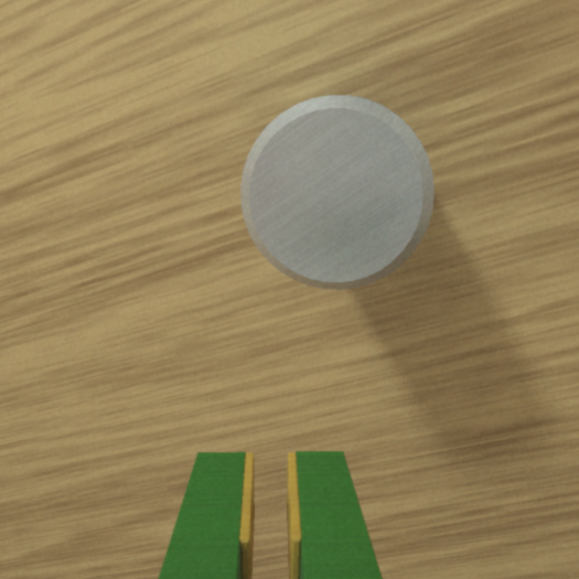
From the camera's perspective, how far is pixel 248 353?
33.3cm

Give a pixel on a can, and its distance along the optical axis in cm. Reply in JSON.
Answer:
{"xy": [336, 192], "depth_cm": 17.3}

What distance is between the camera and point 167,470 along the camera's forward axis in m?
0.371

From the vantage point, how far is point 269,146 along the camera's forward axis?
0.171 meters

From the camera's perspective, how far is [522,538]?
34.5cm

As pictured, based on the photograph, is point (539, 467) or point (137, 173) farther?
point (539, 467)

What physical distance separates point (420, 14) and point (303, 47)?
0.199ft

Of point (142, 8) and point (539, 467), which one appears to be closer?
point (142, 8)

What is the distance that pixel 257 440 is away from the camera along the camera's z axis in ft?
1.155

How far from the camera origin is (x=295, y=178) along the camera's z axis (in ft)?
0.568

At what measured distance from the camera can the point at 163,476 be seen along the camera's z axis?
1.225ft

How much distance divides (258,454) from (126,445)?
96 millimetres

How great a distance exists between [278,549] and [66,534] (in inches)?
6.59

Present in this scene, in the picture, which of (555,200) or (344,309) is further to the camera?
(344,309)

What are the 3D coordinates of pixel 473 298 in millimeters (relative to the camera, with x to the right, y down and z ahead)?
(107, 5, 300)

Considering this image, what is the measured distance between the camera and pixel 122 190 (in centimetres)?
31.2

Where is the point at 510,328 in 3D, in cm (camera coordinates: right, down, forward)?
(12.9, 2.3, 30.3)

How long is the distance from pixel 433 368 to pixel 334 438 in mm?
81
